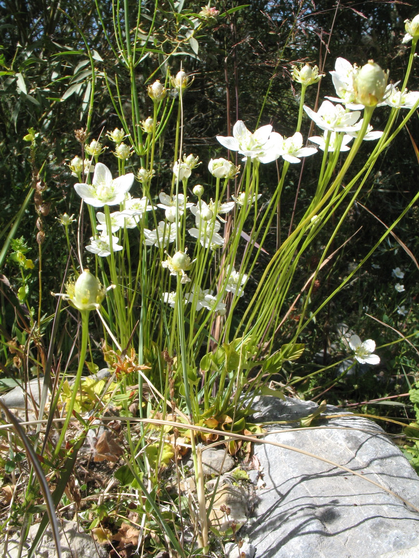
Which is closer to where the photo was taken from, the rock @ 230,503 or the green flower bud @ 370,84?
The green flower bud, by the look of it.
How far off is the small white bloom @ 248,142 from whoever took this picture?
Depth: 0.251 m.
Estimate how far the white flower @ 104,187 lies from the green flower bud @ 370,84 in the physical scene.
Best guess: 0.110 m.
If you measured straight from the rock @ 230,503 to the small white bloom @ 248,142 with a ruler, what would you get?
Just about 0.157 m.
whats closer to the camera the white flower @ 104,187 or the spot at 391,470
The white flower @ 104,187, by the look of it.
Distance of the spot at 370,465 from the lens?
Estimated at 0.271 m.
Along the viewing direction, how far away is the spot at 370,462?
Roughly 0.273 m from the viewpoint.
